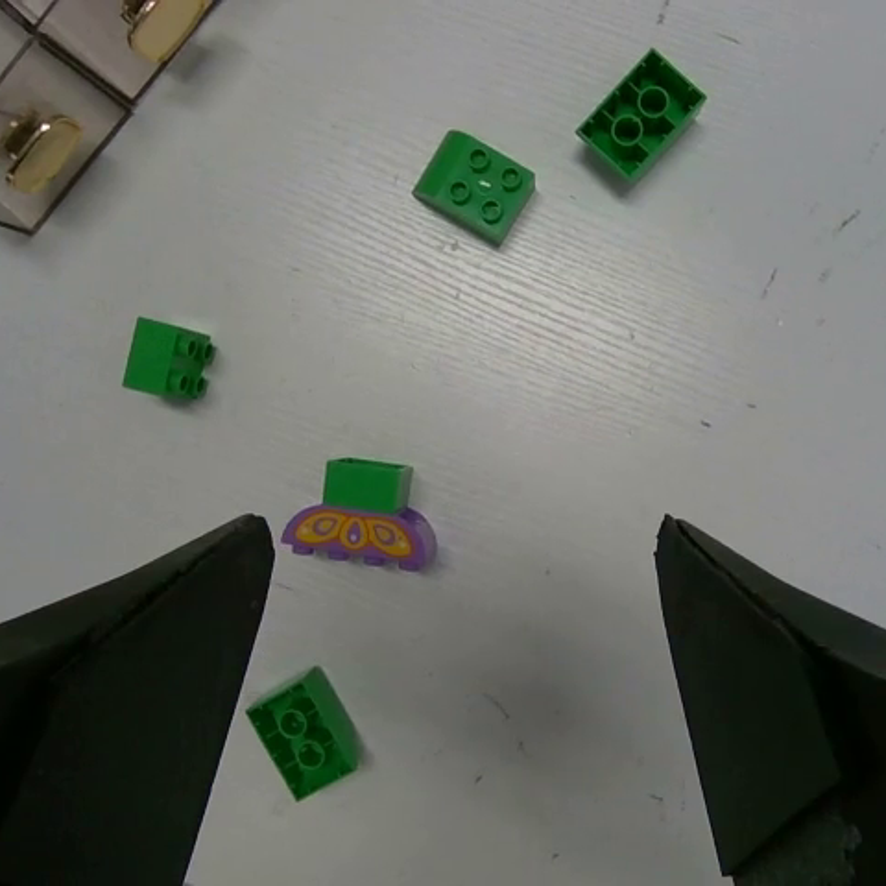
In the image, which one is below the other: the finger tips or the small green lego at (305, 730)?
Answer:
the small green lego at (305, 730)
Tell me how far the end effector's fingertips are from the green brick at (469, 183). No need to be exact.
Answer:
21 centimetres
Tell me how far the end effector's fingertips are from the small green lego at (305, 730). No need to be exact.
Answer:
22 centimetres
